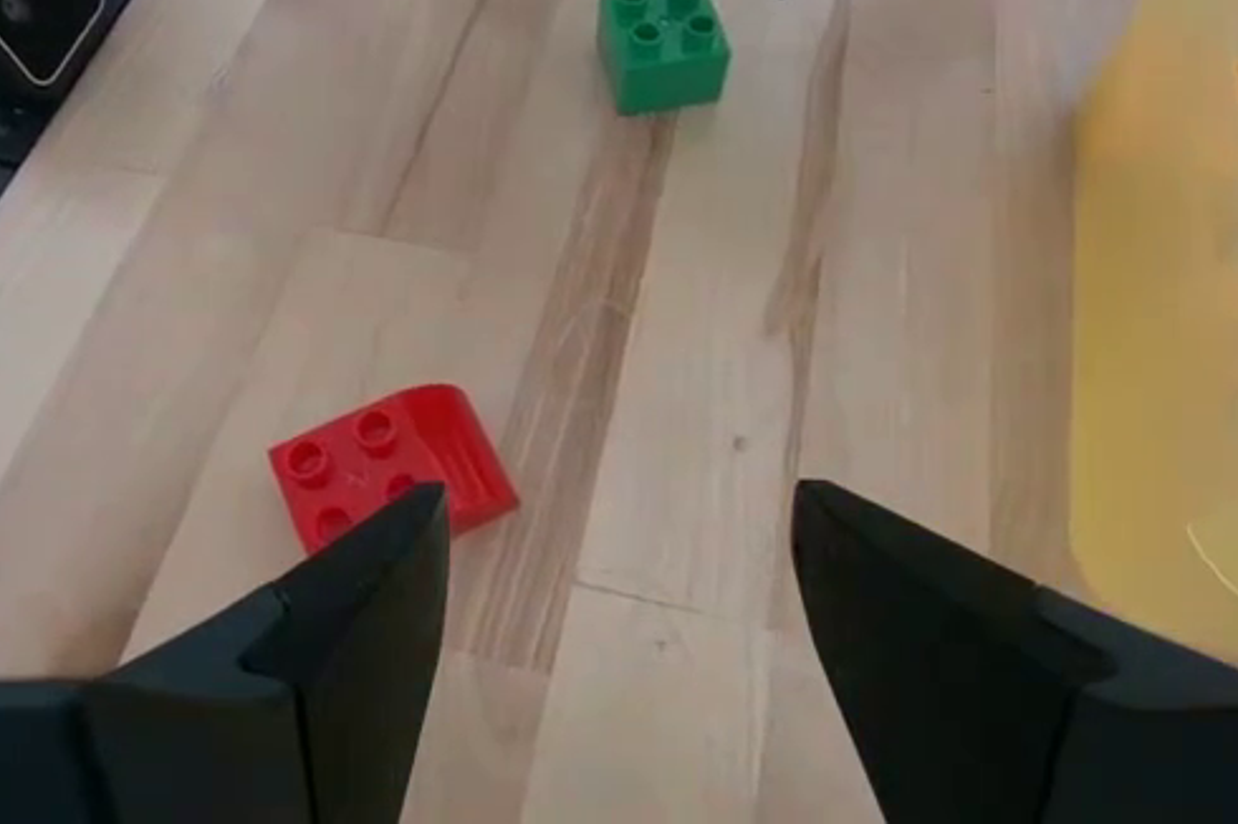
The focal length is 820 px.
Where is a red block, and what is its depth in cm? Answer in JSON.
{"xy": [410, 441], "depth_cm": 17.8}
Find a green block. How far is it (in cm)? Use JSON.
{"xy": [663, 39], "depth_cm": 22.7}
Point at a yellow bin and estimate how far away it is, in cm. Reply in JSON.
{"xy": [1206, 567], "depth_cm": 14.3}
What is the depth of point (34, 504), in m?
0.189
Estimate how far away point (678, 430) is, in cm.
19.8
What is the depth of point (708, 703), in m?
0.171
